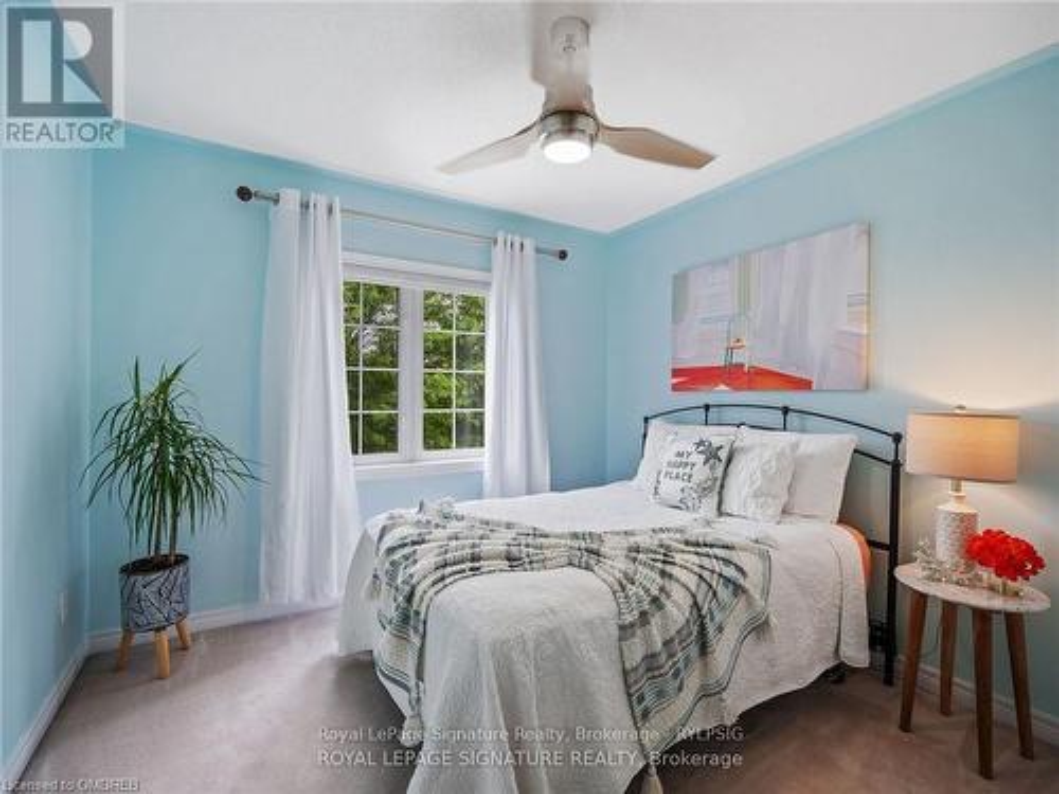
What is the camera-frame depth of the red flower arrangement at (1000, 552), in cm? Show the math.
Edge pixels: (969, 537), (1040, 573)
True size across the line of sight ≈ 27.2 cm
Size in pixels = √((1040 - 969)² + (573 - 537)²) = 80 px
Focal length ≈ 510 px
Depth = focal length · true size / size in pixels = 510 · 27.2 / 80 = 173.4 cm
